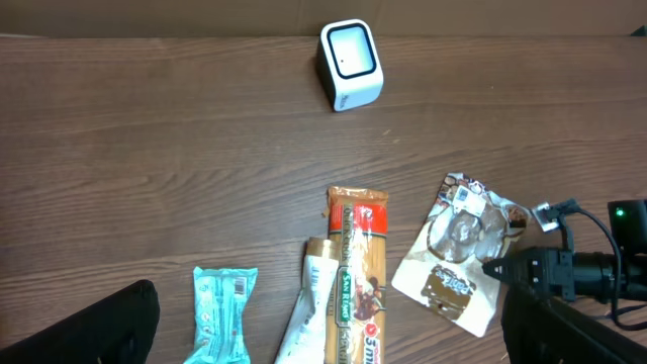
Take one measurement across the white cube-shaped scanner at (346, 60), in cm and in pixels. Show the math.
True span ~ 13.9 cm
Opposite edges: (335, 22), (359, 105)
Span in pixels = sqrt((359 - 335)**2 + (105 - 22)**2) = 86 px
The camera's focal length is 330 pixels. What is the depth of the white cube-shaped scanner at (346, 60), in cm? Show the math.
Distance from the camera = focal length * true span / span in pixels = 330 * 13.9 / 86 = 53.3 cm
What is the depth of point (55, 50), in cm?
52.7
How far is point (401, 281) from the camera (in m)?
0.507
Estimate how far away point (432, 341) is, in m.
0.489
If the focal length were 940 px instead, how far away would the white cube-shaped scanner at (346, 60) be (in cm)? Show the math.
Distance from the camera = focal length * true span / span in pixels = 940 * 13.9 / 86 = 151.9 cm
